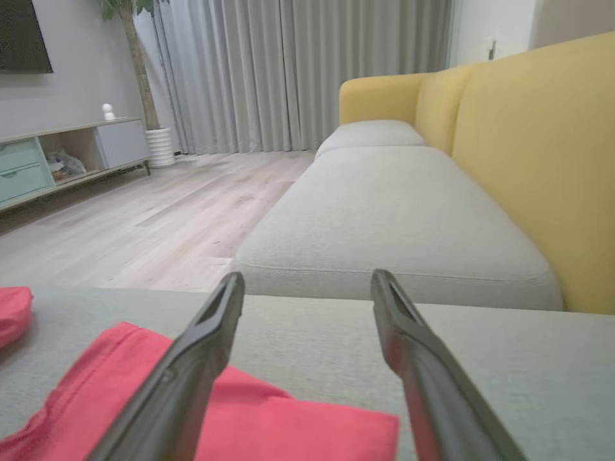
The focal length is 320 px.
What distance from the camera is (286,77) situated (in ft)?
10.769

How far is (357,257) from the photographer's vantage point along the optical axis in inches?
20.34

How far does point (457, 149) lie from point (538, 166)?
69.6 cm

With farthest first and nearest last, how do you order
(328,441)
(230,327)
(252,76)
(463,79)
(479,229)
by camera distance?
(252,76) > (463,79) > (479,229) > (328,441) > (230,327)

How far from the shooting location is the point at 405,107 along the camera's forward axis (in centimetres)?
238.9

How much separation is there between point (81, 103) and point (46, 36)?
0.466 meters

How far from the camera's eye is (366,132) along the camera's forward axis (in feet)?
6.130

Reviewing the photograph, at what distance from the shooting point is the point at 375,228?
57.7cm

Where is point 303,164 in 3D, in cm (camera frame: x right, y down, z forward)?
(-3.0, -57.8, 282.5)

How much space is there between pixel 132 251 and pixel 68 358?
48.61 inches

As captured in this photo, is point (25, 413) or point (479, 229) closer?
point (25, 413)

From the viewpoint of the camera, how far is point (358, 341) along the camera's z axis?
0.293 metres

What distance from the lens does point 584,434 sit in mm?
198

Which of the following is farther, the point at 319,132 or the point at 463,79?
the point at 319,132

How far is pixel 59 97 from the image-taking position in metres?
2.321

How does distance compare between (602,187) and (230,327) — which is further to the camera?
(602,187)

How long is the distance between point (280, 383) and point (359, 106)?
2.542m

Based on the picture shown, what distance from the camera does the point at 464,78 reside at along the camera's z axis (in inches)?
52.07

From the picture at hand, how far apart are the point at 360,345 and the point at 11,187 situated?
224.1 cm

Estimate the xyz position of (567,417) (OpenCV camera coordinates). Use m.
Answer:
(0.187, 0.133, 0.210)

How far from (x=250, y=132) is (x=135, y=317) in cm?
342.6

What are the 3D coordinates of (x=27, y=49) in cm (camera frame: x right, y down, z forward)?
(-180.2, -117.2, 201.9)

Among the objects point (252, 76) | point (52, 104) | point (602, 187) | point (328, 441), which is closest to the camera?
point (328, 441)
